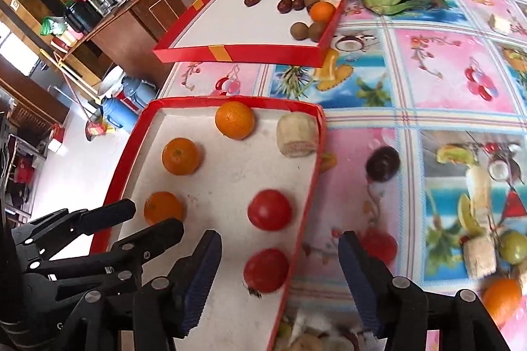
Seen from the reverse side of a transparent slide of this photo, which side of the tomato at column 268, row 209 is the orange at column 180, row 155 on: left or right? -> right
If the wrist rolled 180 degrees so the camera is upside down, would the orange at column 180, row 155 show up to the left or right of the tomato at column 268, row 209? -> right
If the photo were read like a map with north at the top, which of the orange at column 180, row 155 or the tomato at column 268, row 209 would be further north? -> the orange
